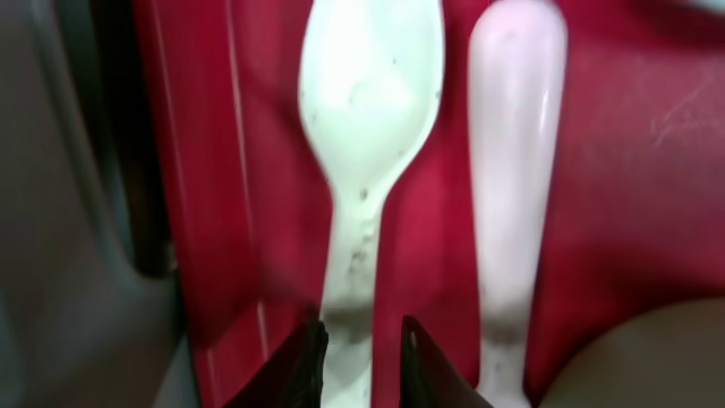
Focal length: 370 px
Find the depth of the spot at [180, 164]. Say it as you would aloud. eighty-seven millimetres
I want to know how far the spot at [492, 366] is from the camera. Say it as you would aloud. one hundred eight millimetres
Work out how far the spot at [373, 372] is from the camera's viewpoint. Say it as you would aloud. one hundred fifteen millimetres
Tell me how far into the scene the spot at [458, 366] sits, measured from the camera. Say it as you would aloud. one hundred fourteen millimetres
